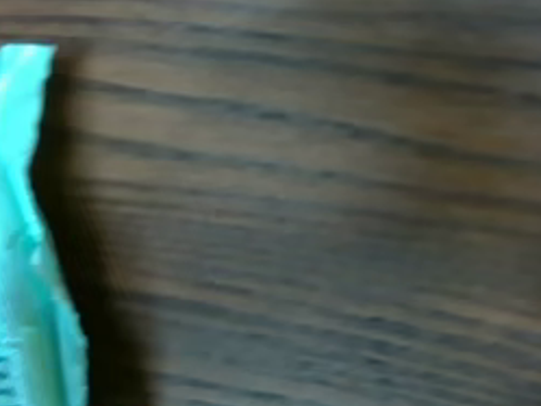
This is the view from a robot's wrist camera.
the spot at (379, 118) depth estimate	122 mm
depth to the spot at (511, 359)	127 mm
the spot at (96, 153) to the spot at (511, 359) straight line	84 mm
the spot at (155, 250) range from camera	133 mm
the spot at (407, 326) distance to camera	129 mm
